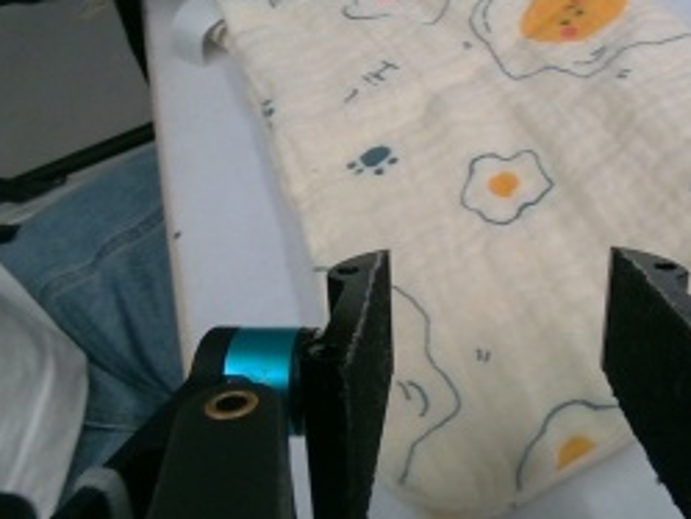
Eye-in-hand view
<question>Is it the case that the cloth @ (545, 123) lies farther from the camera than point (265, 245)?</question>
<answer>Nope</answer>
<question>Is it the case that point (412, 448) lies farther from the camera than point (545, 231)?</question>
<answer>Nope</answer>
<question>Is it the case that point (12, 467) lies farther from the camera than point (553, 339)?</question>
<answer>Yep</answer>
